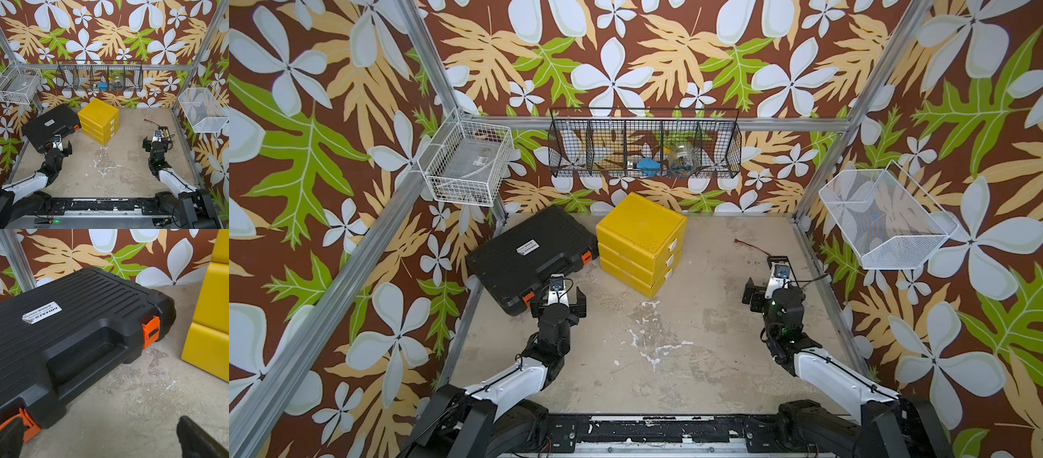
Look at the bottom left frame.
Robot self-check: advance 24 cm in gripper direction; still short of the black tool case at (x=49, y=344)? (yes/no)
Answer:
No.
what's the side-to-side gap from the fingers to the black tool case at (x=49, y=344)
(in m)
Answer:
Looks like 0.075 m to the left.
